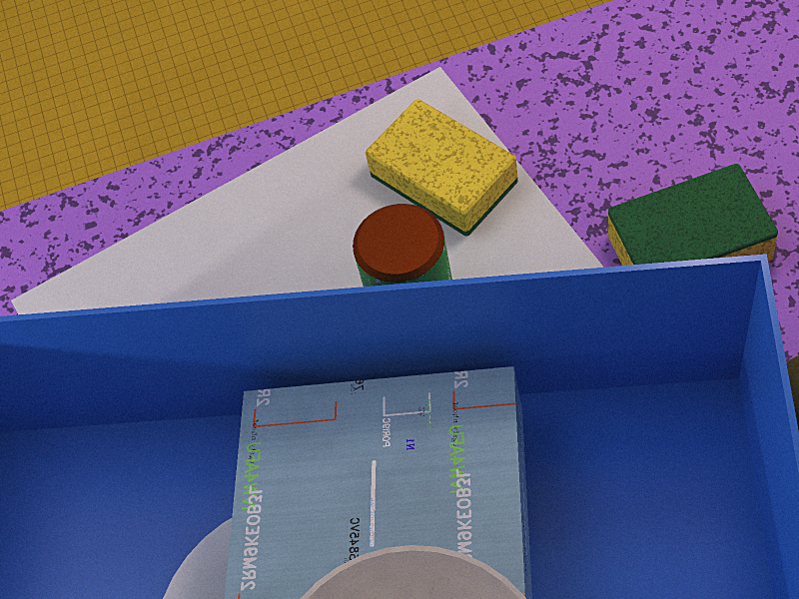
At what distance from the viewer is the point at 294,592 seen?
0.89 meters

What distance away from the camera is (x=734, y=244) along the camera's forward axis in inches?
41.06

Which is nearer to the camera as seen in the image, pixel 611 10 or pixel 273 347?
pixel 273 347

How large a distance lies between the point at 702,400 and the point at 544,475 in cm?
13.0

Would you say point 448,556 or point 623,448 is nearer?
point 448,556

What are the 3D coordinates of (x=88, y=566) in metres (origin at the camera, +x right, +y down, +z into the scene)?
(-0.228, 0.196, 1.017)

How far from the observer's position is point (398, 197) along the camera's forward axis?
3.777 ft

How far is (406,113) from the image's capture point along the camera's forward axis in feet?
3.77

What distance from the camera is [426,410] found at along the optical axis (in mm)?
956

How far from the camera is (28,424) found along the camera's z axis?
1073 mm

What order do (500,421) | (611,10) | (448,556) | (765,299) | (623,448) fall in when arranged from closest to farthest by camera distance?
(448,556)
(765,299)
(500,421)
(623,448)
(611,10)

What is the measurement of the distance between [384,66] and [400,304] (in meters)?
1.20

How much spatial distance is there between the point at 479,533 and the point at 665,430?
0.642 feet

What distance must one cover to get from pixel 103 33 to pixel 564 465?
141.8 centimetres

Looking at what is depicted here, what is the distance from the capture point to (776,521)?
35.62 inches

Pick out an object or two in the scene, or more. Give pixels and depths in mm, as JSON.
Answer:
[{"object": "sponge", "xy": [442, 167], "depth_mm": 1117}]

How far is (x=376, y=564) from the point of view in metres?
0.79

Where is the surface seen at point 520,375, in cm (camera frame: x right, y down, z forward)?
(8.9, 5.6, 101.7)
